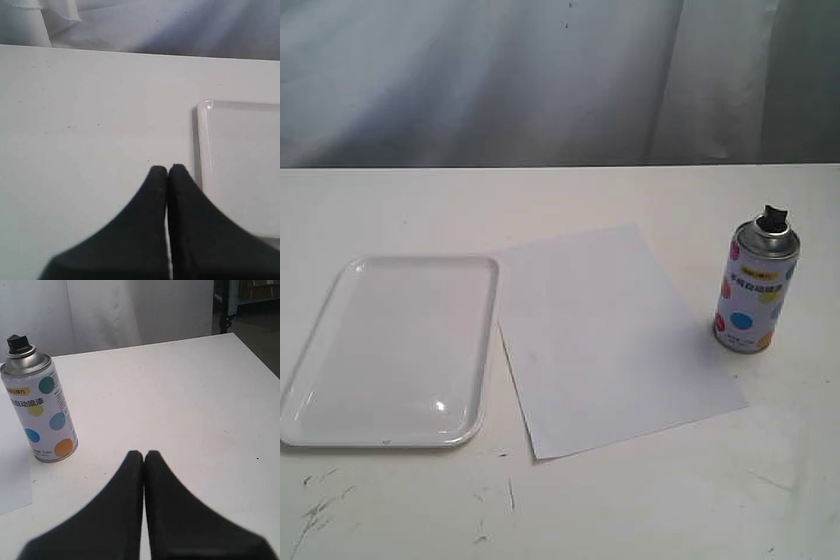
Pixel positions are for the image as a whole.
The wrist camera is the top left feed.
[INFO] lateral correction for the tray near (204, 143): Right
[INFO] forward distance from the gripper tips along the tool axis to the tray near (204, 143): 0.284 m
